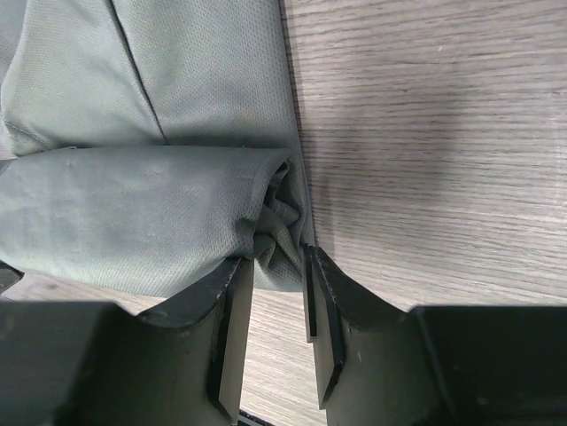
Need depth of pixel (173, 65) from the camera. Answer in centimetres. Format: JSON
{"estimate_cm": 15.2}

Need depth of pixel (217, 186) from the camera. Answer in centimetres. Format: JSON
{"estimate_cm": 13.9}

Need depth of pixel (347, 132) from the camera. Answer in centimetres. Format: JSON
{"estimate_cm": 13.9}

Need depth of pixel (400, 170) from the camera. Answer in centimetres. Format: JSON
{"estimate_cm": 13.6}

